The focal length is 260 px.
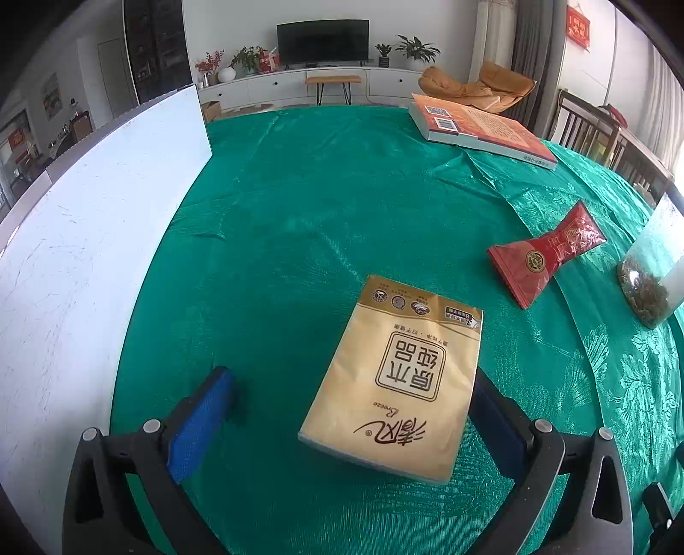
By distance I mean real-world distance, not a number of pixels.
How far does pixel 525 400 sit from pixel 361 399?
8.9 cm

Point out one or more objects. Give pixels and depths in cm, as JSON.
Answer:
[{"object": "green tablecloth", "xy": [325, 222], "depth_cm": 17.6}]

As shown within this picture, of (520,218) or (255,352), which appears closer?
(255,352)

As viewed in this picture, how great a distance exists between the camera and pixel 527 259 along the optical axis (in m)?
0.13

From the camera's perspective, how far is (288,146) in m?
0.26

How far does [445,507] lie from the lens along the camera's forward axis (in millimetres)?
77

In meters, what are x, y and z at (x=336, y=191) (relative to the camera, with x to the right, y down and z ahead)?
(-0.007, -0.082, 0.201)

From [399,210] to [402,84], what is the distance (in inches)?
102.71

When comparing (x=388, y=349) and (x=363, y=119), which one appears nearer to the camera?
(x=388, y=349)

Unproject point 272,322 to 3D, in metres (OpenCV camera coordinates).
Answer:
(-0.037, 0.015, 0.131)

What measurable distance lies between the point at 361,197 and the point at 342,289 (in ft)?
0.29

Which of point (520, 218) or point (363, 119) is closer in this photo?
point (520, 218)

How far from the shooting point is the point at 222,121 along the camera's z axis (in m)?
0.36

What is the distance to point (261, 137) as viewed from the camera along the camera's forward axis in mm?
284

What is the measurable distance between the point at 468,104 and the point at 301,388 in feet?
6.28

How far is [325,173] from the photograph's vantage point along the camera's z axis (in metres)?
0.22

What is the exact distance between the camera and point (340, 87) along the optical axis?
6.284 ft

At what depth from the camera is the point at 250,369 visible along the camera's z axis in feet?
0.38
